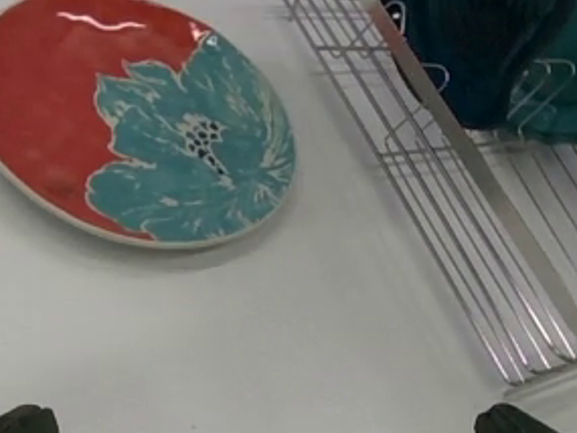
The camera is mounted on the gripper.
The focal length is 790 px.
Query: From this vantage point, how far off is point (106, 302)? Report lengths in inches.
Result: ~17.6 in
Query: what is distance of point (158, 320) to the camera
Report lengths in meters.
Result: ~0.453 m
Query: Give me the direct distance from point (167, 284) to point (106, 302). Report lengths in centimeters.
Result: ~4.0 cm
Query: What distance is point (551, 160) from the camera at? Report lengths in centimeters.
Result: ~72.7 cm
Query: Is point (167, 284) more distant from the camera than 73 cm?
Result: no
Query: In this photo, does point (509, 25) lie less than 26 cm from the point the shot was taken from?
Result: no
